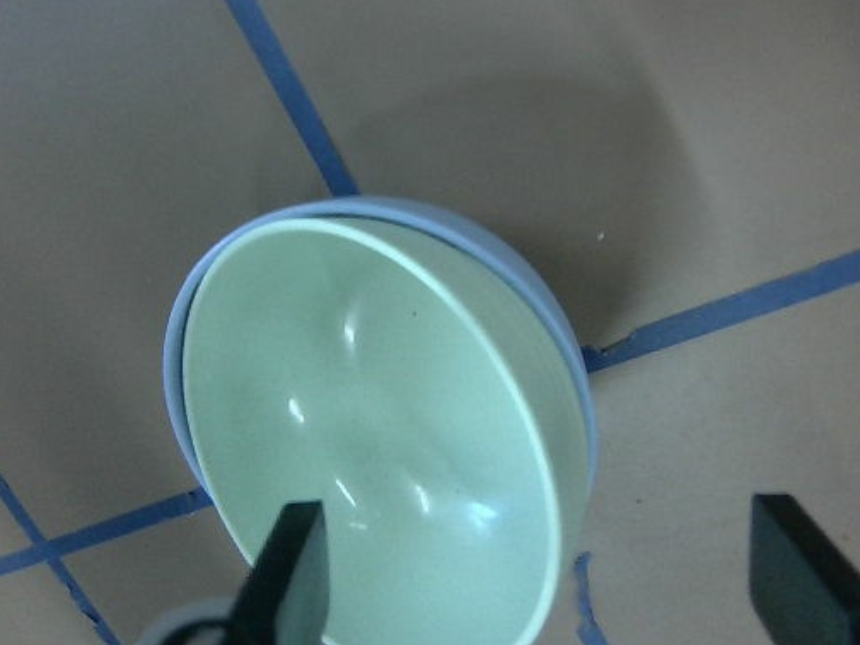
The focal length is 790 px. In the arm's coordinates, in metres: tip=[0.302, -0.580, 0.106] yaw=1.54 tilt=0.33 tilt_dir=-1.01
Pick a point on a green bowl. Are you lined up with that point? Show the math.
Green bowl: at (372, 377)
Going straight down, the gripper lands at: (574, 402)
Offset right in the image ≈ -0.079 m
Offset up in the image ≈ -0.026 m (measured in the arm's xy plane; from this camera angle, the point appears above the landing spot)
Image right, in the arm's axes = (cos(yaw), sin(yaw)) = (cos(1.54), sin(1.54)) = (0.031, 1.000)
Image up, in the arm's axes = (-sin(yaw), cos(yaw)) = (-1.000, 0.031)
Move = offset right × image right + offset up × image up = -0.079 × (0.031, 1.000) + (-0.026) × (-1.000, 0.031) = (0.024, -0.080) m
Target = tip + move = (0.302, -0.580) + (0.024, -0.080) = (0.326, -0.660) m
Distance to move = √(0.024² + (-0.080)²) = 0.084 m
Lined up (within 0.02 m)? 0.084 ≥ 0.02, so no
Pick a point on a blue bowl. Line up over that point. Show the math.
Blue bowl: at (456, 229)
Going straight down, the gripper lands at: (574, 402)
Offset right in the image ≈ -0.037 m
Offset up in the image ≈ 0.039 m
Image right, in the arm's axes = (cos(yaw), sin(yaw)) = (cos(1.54), sin(1.54)) = (0.031, 1.000)
Image up, in the arm's axes = (-sin(yaw), cos(yaw)) = (-1.000, 0.031)
Move = offset right × image right + offset up × image up = -0.037 × (0.031, 1.000) + 0.039 × (-1.000, 0.031) = (-0.040, -0.036) m
Target = tip + move = (0.302, -0.580) + (-0.040, -0.036) = (0.262, -0.616) m
Distance to move = √((-0.040)² + (-0.036)²) = 0.054 m
Lined up before the move (within 0.02 m)? 0.054 ≥ 0.02, so no
